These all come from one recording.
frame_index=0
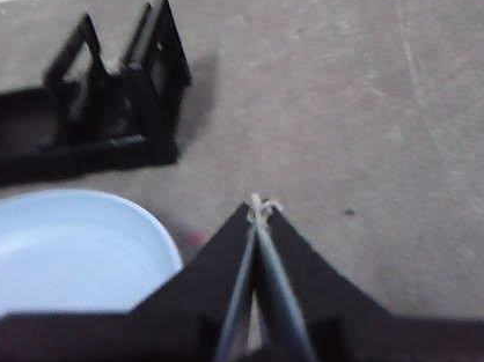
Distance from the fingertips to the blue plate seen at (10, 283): 22.6 cm.
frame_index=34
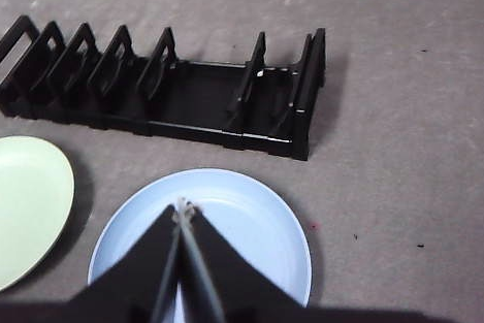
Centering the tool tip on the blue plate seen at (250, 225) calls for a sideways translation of 6.3 cm right.
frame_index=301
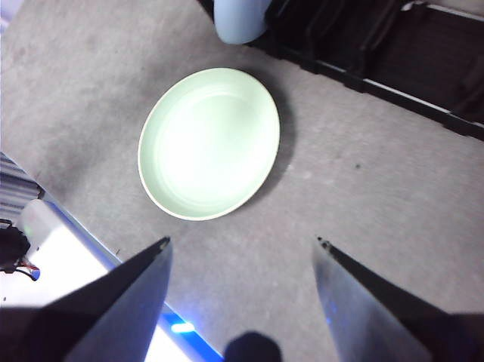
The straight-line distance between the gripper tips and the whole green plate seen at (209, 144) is 32.6 cm.
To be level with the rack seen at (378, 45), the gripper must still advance 28.9 cm.
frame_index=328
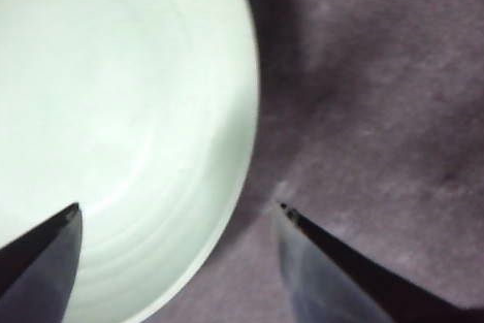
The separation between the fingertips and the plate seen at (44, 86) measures 10.3 cm.
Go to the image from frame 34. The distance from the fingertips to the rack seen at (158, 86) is 43.7 cm.
